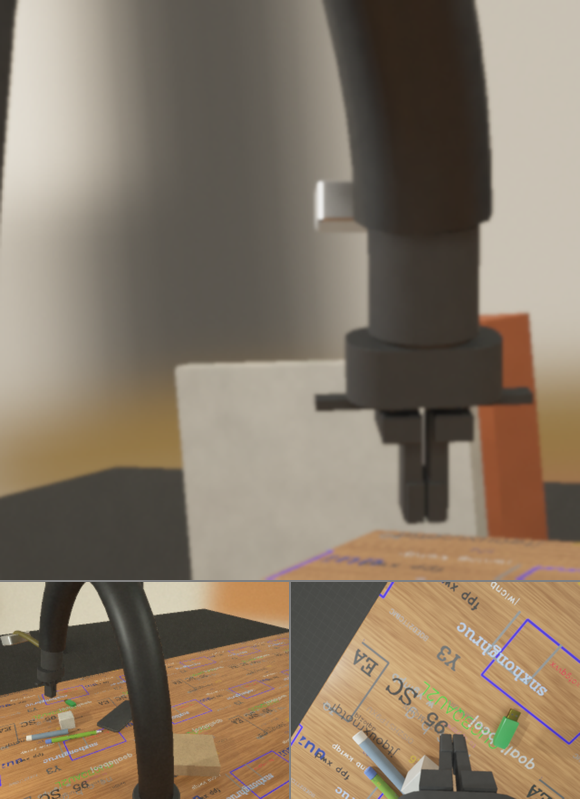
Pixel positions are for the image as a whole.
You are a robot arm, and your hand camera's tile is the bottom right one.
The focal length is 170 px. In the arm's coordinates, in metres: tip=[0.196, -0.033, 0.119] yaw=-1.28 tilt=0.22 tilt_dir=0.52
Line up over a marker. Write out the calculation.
Marker: pixel (379, 759)
Where the gripper would land: (451, 720)
Gap right in the image ≈ -0.092 m
Gap up in the image ≈ -0.052 m
Image right, in the arm's axes = (cos(yaw), sin(yaw)) = (cos(-1.28), sin(-1.28)) = (0.287, -0.958)
Image up, in the arm's axes = (-sin(yaw), cos(yaw)) = (0.958, 0.287)
Move = gap right × image right + gap up × image up = -0.092 × (0.287, -0.958) + (-0.052) × (0.958, 0.287) = (-0.076, 0.073) m
New position = tip + move = (0.196, -0.033) + (-0.076, 0.073) = (0.120, 0.040) m
Length of the move = √((-0.076)² + 0.073²) = 0.105 m
Lined up before moving (within 0.02 m)? 0.105 ≥ 0.02, so no
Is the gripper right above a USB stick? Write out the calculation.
USB stick: pixel (506, 729)
Where the gripper would land: (451, 720)
Gap right in the image ≈ 0.065 m
Gap up in the image ≈ -0.005 m
Image right, in the arm's axes = (cos(yaw), sin(yaw)) = (cos(-1.28), sin(-1.28)) = (0.287, -0.958)
Image up, in the arm's axes = (-sin(yaw), cos(yaw)) = (0.958, 0.287)
Move = gap right × image right + gap up × image up = 0.065 × (0.287, -0.958) + (-0.005) × (0.958, 0.287) = (0.014, -0.064) m
New position = tip + move = (0.196, -0.033) + (0.014, -0.064) = (0.210, -0.097) m
Length of the move = √(0.014² + (-0.064)²) = 0.066 m
Lined up (within 0.02 m)? 0.066 ≥ 0.02, so no
